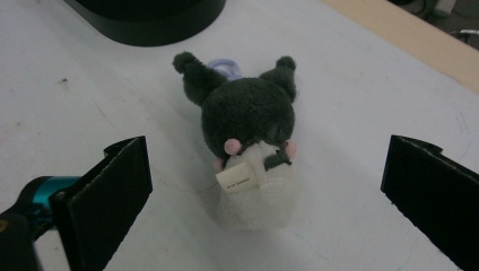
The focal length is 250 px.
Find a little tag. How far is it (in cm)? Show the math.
Pixel: (236, 178)
Edges: (222, 187), (253, 173)
Size in the image = √((253 − 222)² + (187 − 173)²) = 34 px
Physical size ≈ 1.8 cm
Distance from the camera = focal length × physical size ÷ size in the image = 250 × 1.8 ÷ 34 = 13.2 cm
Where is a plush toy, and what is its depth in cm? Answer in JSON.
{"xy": [245, 104], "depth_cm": 15.1}
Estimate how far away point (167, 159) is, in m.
0.191
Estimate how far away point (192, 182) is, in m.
0.185
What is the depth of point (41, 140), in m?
0.196
